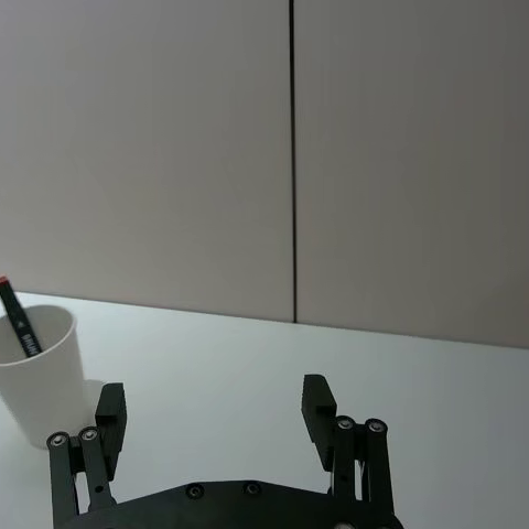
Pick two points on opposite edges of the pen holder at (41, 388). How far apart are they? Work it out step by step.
Actual span: about 7.2 cm
Opposite edges: (0, 394), (79, 354)
Apparent span = sqrt((79 - 0)^2 + (394 - 354)^2) = 89 px
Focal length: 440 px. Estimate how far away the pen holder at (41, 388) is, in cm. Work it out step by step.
Depth = focal length * actual span / apparent span = 440 * 7.2 / 89 = 35.6 cm
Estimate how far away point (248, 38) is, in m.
0.39
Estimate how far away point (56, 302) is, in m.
0.64
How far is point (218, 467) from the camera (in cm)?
37.8
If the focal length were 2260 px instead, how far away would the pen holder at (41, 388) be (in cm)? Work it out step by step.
Depth = focal length * actual span / apparent span = 2260 * 7.2 / 89 = 182.8 cm
